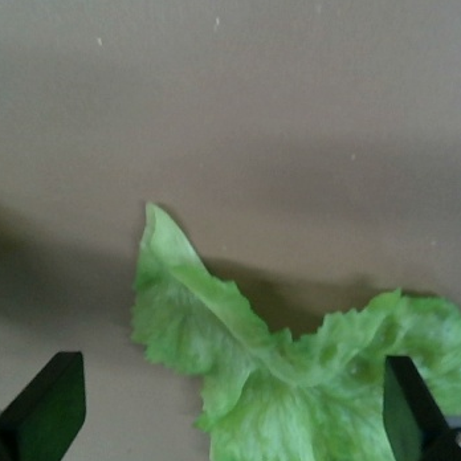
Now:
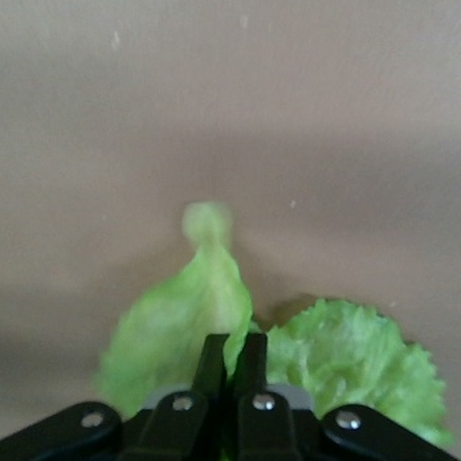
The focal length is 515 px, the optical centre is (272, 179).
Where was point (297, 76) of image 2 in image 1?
[358, 51]
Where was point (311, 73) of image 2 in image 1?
[370, 49]
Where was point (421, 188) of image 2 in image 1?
[459, 145]
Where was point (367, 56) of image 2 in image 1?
[416, 35]
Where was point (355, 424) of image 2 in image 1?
on the gripper
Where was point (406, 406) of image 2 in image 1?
[442, 328]
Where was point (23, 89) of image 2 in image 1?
[140, 60]
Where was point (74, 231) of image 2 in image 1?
[175, 176]
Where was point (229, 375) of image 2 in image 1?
on the gripper
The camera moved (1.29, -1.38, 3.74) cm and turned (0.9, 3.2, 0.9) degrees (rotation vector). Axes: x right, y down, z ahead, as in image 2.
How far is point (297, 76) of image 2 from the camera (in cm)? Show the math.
Same point in image 1: (358, 51)
Lens distortion: small
Corrected for the turn = (358, 51) rotated by (-0.9, -3.2, -0.9) degrees = (326, 59)
Parallax in x = 326 − 297 = 29 px
Pixels from centre = 326 − 272 = 54 px
Depth = (focal length × move right − pixels from centre × move ahead) / parallax = (515 × 1.29 − 54 × 3.74) / 29 = (664.35 − 201.96) / 29 = 462.39 / 29 = 15.9 cm
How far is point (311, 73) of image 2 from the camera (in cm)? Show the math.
Same point in image 1: (370, 49)
Lens distortion: small
Corrected for the turn = (370, 49) rotated by (-0.9, -3.2, -0.9) degrees = (338, 57)
Parallax in x = 338 − 311 = 27 px
Pixels from centre = 338 − 272 = 66 px
Depth = (focal length × move right − pixels from centre × move ahead) / parallax = (515 × 1.29 − 66 × 3.74) / 27 = (664.35 − 246.84) / 27 = 417.51 / 27 = 15.5 cm
